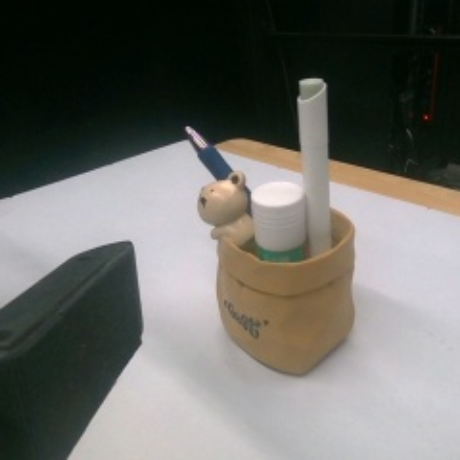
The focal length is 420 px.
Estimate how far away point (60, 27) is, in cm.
94.1
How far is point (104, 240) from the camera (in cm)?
38.3
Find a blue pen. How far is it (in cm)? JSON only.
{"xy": [209, 156], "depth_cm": 23.7}
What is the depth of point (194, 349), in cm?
25.8
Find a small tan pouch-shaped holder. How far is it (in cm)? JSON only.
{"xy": [284, 301], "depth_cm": 20.8}
